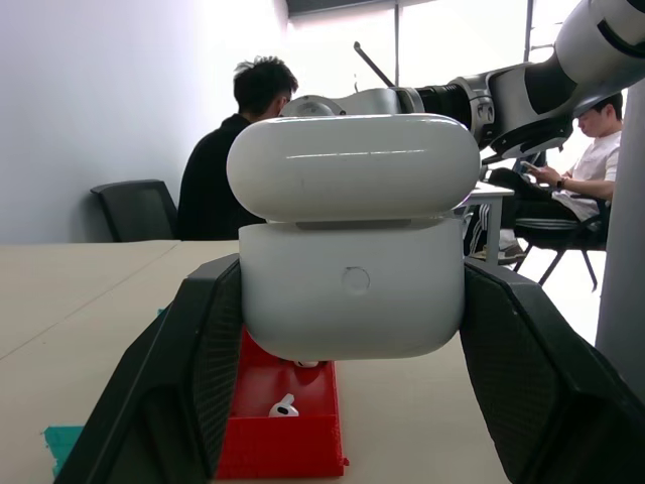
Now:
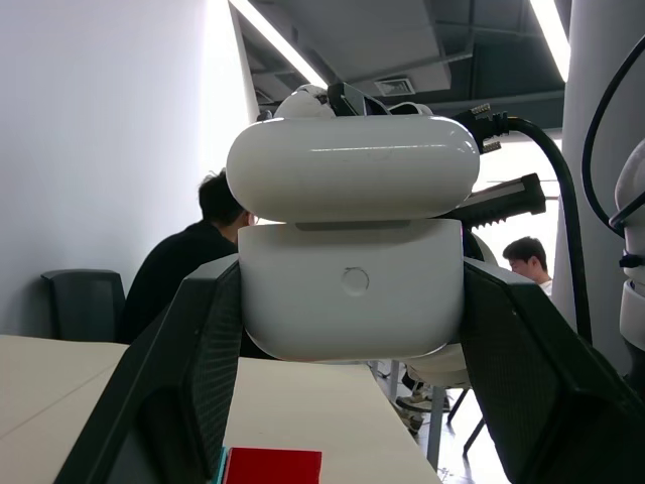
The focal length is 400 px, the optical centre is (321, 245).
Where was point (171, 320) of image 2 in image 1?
on the gripper
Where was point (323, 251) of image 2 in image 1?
moved
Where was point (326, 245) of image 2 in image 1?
moved
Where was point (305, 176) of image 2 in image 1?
moved
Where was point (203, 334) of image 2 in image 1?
on the gripper
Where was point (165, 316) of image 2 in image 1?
on the gripper
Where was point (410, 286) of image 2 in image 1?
moved
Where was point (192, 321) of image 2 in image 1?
on the gripper
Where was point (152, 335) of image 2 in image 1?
on the gripper
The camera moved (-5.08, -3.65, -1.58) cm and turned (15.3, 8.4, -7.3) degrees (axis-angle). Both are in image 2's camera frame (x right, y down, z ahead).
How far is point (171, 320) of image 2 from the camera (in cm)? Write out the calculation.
Match in image 1: it moves with the camera, so can't triangulate
Depth ≈ 6.7 cm
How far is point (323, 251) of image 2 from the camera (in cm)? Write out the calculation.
Match in image 1: it moved, so can't triangulate
Depth ≈ 8.7 cm
